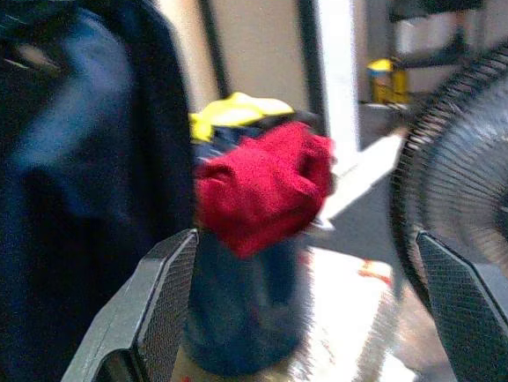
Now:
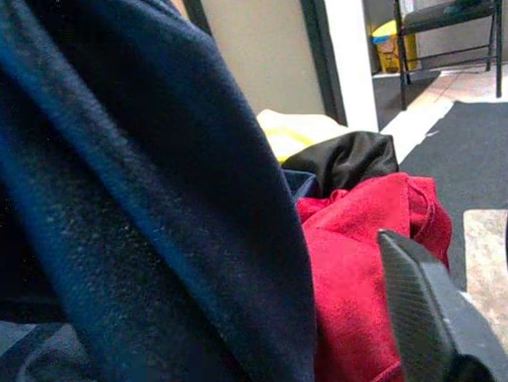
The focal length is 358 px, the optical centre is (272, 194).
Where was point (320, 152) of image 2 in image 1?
[270, 120]
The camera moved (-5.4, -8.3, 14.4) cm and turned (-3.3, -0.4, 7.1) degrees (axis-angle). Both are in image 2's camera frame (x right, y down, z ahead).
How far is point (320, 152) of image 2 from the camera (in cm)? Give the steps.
In image 1: (270, 120)
Lens distortion: small
With the camera's turn undone = (270, 120) rotated by (3.3, 0.4, -7.1) degrees = (262, 99)
Parallax in x = 262 - 320 = -58 px
Pixels from centre = 262 - 272 = -10 px
Depth = (focal length * move right - pixels from centre * move ahead) / parallax = (358 * (-5.4) - (-10) * 14.4) / (-58) = (-1933.2 - (-144)) / (-58) = -1789.2 / (-58) = 30.8 cm
